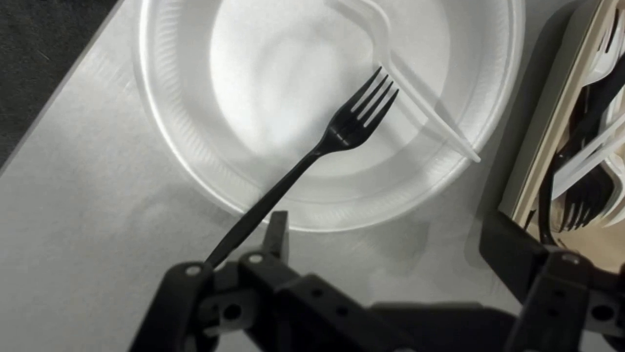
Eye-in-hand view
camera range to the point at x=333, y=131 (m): 0.237
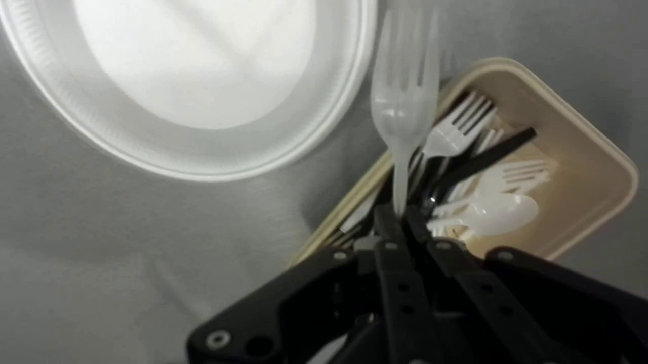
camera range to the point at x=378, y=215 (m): 0.159
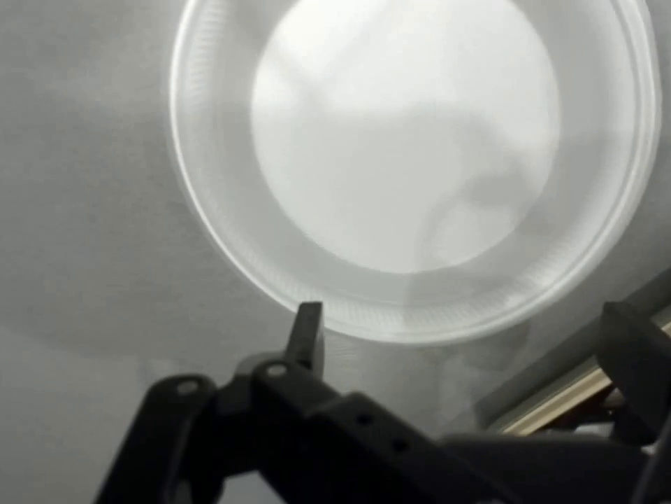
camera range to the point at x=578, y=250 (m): 0.257
